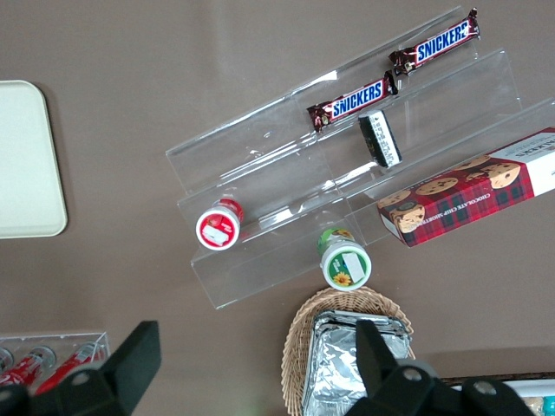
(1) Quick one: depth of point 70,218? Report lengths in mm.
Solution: Approximately 588 millimeters.
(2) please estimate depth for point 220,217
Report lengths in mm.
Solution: Approximately 404 millimeters.
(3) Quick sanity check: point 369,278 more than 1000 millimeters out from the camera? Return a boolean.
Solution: False
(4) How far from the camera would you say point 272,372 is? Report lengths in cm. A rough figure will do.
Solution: Approximately 65 centimeters.
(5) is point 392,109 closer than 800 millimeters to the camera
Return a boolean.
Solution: True
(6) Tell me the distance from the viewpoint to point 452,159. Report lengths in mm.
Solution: Approximately 550 millimeters.
